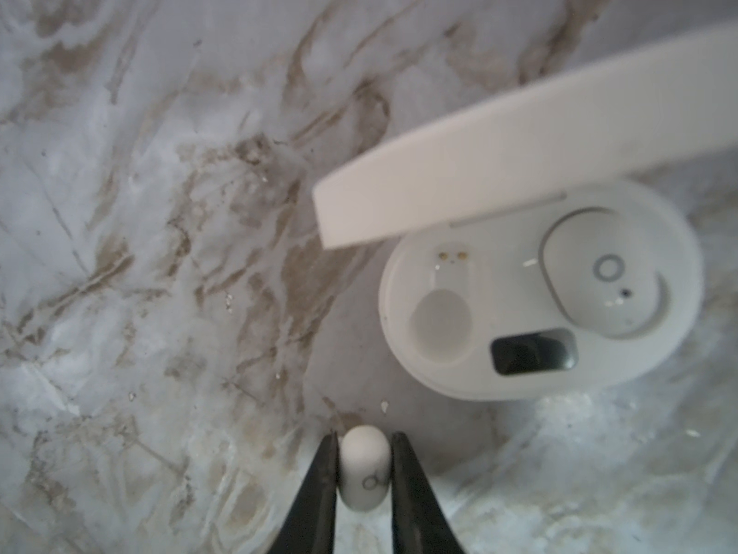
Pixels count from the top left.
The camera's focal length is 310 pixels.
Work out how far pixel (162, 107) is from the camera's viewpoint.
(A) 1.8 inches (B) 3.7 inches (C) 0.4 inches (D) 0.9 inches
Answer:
(B) 3.7 inches
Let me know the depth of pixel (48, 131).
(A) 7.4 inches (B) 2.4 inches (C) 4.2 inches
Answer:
(C) 4.2 inches
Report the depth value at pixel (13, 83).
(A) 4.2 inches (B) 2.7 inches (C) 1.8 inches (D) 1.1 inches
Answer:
(A) 4.2 inches
